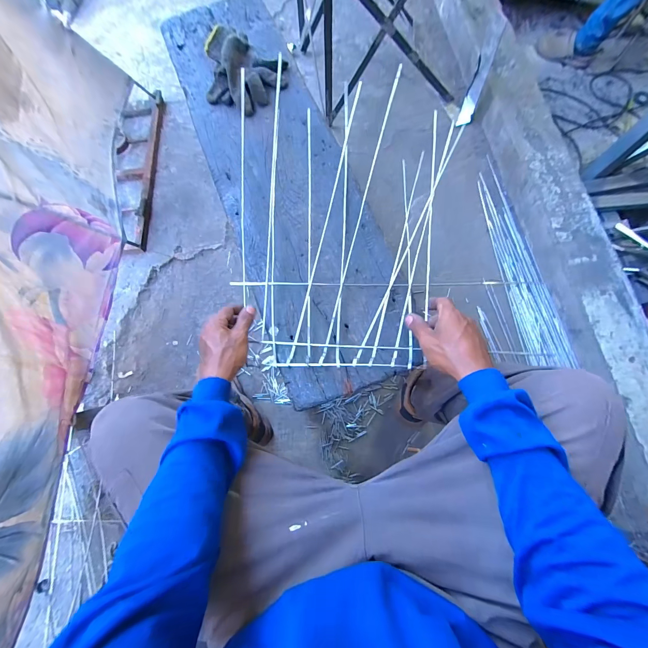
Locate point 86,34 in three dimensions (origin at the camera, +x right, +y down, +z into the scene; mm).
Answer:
(-1073, -1309, 1359)

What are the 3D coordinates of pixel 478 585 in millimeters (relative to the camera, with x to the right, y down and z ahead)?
(171, 290, 333)

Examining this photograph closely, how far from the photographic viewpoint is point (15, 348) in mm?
692

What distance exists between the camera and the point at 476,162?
1.029 meters

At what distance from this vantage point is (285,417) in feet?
2.781

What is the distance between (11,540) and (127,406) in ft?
1.760

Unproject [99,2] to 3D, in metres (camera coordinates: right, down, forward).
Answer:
(-1.032, -1.477, 1.382)

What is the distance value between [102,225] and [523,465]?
1.145 meters

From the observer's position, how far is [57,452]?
0.755 meters

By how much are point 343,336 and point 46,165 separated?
1.022m

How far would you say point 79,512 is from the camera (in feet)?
2.675

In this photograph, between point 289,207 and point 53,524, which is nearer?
point 289,207

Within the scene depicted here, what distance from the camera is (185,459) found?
1.102ft

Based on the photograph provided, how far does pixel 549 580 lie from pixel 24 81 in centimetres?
154.5

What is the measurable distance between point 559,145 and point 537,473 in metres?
1.051

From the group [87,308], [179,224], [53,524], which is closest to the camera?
[53,524]

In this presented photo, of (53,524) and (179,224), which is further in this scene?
(179,224)

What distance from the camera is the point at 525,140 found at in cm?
92.4

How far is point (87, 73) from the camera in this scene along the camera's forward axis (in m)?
1.011

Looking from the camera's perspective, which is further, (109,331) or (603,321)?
(109,331)

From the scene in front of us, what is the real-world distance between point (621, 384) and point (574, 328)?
0.538 feet

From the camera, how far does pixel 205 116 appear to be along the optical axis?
62.2 cm

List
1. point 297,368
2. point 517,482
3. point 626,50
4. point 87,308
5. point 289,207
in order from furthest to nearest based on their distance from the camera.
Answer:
point 626,50 → point 87,308 → point 289,207 → point 297,368 → point 517,482
